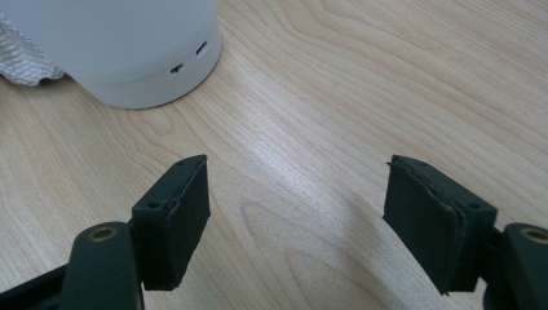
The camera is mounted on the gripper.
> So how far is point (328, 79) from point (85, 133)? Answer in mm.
130
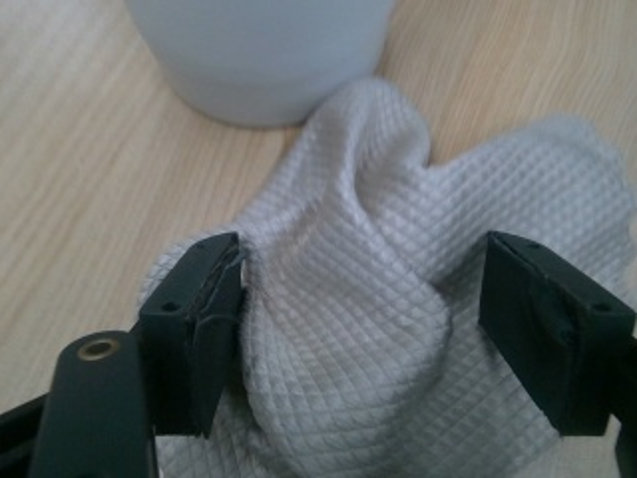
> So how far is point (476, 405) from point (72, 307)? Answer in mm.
114
